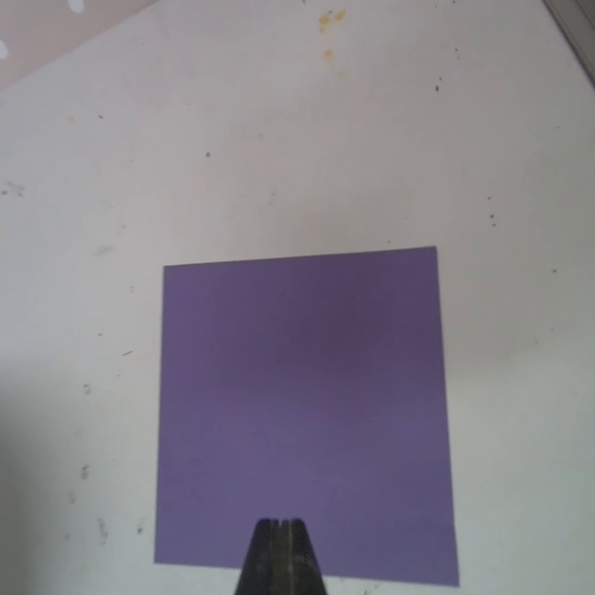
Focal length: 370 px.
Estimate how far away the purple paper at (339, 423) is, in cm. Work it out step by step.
True span ≈ 11.8 cm
Opposite edges: (159, 435), (446, 416)
Apparent span = sqrt((446 - 159)^2 + (435 - 416)^2) = 288 px
Depth = focal length * true span / apparent span = 370 * 11.8 / 288 = 15.2 cm
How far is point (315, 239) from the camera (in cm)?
16.1
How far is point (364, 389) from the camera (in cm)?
15.0
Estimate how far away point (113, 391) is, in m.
0.167
